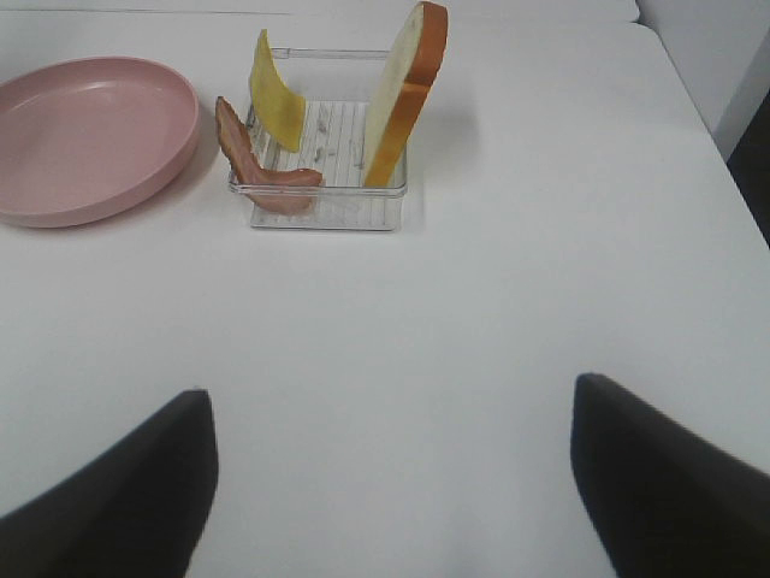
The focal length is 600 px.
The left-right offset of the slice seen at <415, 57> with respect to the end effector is 28 millimetres to the right.
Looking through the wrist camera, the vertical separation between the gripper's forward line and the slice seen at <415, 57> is 59 millimetres up.
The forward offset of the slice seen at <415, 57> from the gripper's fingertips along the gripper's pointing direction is 342 millimetres.
